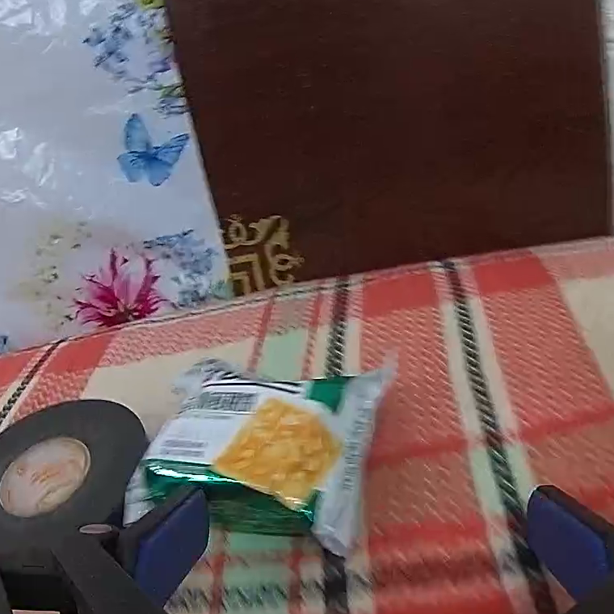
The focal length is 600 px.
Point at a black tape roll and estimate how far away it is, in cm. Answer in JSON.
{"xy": [56, 473], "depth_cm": 16.8}
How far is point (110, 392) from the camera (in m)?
0.227
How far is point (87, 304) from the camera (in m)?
0.299
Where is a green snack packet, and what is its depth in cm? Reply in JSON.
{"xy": [276, 455], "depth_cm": 15.1}
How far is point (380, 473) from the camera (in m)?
0.171
